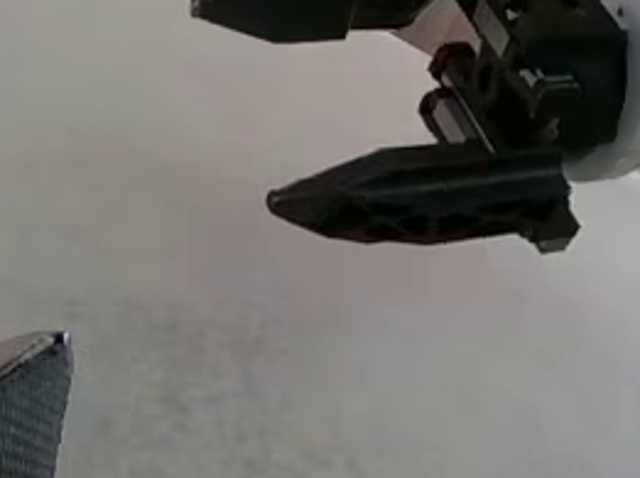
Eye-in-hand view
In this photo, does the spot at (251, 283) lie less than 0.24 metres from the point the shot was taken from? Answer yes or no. no
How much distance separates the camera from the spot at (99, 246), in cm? around 30.4 centimetres
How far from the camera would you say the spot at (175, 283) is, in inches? around 12.0 inches
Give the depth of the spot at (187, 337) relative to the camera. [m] around 0.286 metres
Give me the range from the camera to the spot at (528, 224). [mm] around 260 millimetres
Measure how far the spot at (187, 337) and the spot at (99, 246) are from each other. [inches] around 1.7 inches
